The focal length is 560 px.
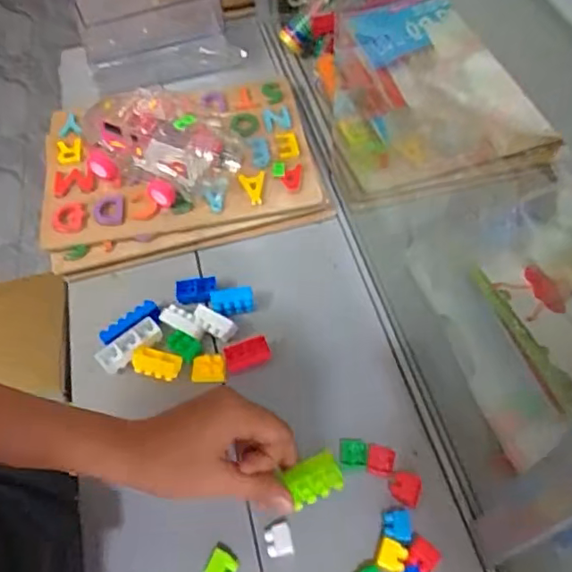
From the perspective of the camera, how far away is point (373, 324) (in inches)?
21.37

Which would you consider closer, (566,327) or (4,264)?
(566,327)

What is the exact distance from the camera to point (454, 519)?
0.421 meters

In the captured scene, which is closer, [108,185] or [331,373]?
[331,373]

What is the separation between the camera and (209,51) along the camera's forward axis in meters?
0.742

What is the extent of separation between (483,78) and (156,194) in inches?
13.50

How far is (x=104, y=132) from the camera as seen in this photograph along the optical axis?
0.569 meters

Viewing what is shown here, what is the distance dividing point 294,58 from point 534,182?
42.7 centimetres

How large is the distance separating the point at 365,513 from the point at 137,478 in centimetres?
19.3

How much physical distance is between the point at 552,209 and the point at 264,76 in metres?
0.446

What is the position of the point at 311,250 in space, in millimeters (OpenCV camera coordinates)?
(27, -37, 587)

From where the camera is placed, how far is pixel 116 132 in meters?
0.559

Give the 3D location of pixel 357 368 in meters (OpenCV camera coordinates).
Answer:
(0.067, 0.077, 0.516)

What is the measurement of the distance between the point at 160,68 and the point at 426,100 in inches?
16.11

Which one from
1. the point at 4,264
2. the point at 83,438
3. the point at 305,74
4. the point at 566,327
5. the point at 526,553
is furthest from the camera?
the point at 4,264

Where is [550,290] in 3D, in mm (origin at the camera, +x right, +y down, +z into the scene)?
(240, 4, 505)

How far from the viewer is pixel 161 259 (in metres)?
0.586

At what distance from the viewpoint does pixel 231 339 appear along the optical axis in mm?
518

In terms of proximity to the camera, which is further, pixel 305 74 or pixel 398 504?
pixel 305 74

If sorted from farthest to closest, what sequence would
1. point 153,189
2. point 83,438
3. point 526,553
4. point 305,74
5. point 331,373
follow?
point 305,74
point 153,189
point 331,373
point 526,553
point 83,438

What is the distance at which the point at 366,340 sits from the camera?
1.748ft

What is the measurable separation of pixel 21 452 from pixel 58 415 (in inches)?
1.10

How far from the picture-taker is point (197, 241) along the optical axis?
0.589 meters
